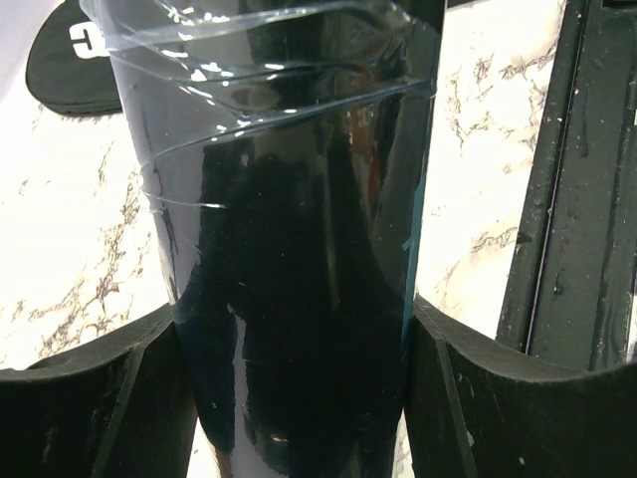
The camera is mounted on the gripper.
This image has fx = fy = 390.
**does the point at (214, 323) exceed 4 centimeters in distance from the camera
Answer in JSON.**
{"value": true}

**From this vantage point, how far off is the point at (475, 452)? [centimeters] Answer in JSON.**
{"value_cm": 7.4}

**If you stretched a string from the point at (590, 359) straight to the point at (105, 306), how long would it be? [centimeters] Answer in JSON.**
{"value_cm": 44.4}

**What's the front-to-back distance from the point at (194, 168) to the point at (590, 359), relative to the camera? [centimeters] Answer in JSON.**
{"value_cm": 20.7}

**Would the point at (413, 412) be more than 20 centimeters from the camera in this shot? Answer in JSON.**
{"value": false}

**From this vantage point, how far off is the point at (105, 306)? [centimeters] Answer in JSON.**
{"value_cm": 40.8}

